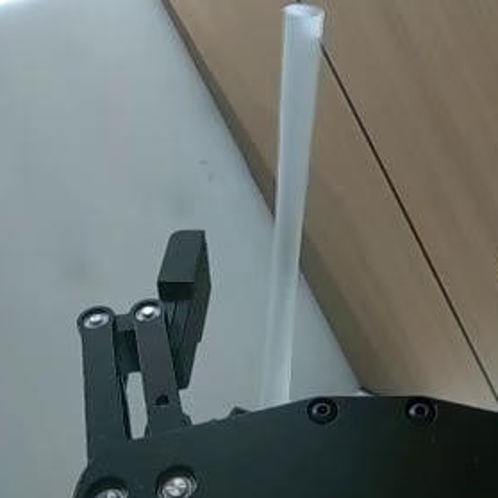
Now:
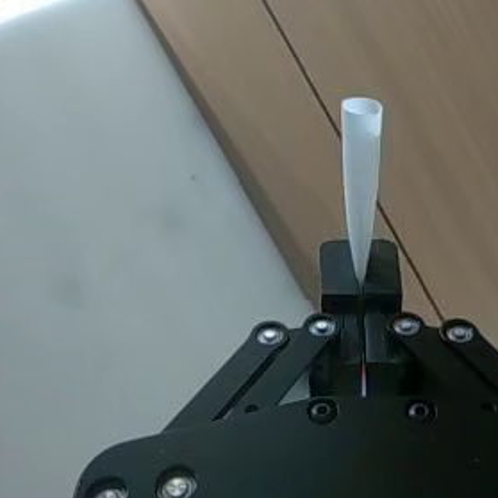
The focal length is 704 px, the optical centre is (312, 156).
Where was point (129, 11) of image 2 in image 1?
out of view
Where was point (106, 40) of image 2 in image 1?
[121, 21]
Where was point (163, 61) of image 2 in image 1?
[176, 45]
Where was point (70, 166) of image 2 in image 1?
[80, 145]
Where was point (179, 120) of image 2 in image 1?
[190, 104]
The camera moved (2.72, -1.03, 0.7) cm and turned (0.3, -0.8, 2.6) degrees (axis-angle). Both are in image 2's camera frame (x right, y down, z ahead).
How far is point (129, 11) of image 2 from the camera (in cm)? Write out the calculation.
Same point in image 1: out of view, so can't triangulate
Depth by eye ≈ 101.9 cm
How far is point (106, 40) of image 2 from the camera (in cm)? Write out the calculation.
Same point in image 1: (121, 21)
Lens distortion: small
With the camera's turn undone = (121, 21) rotated by (-0.3, 0.8, -2.6) degrees = (126, 34)
Shift in x = 126 - 106 = 20 px
Pixels from centre = 126 - 312 = -186 px
Depth = (focal length · move right - pixels from centre · move ahead) / shift = (704 · 2.72 - (-186) · 0.7) / 20 = (1914.88 - (-130.2)) / 20 = 2045.08 / 20 = 102.3 cm
